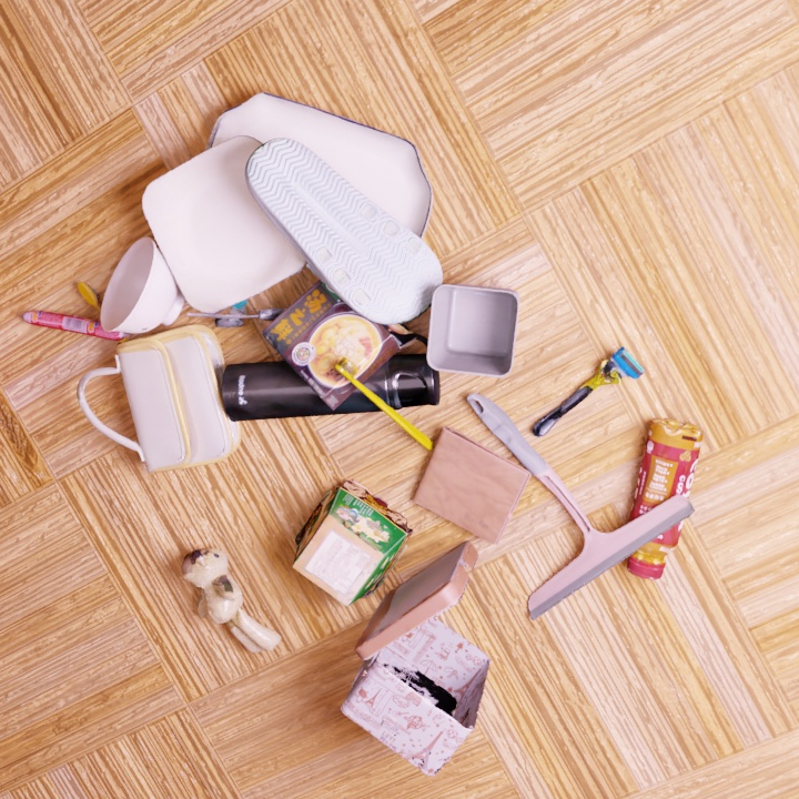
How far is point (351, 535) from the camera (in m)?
1.12
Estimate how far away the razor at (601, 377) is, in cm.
113.5
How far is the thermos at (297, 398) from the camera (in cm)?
116.7
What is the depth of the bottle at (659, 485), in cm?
112.1
